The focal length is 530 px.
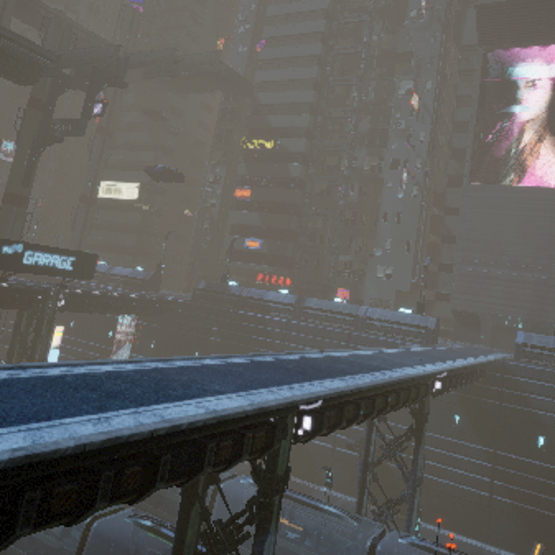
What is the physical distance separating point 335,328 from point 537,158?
3968cm

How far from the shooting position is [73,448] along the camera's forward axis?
769 centimetres

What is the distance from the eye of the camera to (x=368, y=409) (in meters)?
19.3

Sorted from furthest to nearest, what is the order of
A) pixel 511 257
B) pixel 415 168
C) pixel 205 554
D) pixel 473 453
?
pixel 415 168 → pixel 511 257 → pixel 473 453 → pixel 205 554

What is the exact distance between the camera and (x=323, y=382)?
1560 centimetres

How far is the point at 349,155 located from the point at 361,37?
1596 centimetres

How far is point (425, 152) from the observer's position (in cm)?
5404

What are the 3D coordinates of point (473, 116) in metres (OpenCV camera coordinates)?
(19.97, -16.44, 50.06)

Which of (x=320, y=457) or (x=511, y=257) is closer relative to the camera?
(x=320, y=457)

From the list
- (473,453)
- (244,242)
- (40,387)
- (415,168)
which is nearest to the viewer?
(40,387)

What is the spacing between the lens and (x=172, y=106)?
250 feet

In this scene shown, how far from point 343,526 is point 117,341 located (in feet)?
101

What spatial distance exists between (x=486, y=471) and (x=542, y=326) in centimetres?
1522

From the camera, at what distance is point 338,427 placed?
17.3 m

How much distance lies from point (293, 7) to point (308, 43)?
18.8ft

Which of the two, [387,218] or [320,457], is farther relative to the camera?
[387,218]

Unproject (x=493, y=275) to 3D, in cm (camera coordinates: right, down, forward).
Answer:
(2031, -30, 4801)

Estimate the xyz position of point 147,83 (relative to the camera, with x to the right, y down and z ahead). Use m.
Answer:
(-19.10, -29.16, 77.15)

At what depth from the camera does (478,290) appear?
48658 millimetres

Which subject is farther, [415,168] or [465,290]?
[415,168]

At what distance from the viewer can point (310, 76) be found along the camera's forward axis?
5934 centimetres

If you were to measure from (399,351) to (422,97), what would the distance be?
35806 millimetres

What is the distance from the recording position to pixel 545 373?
35.3 meters
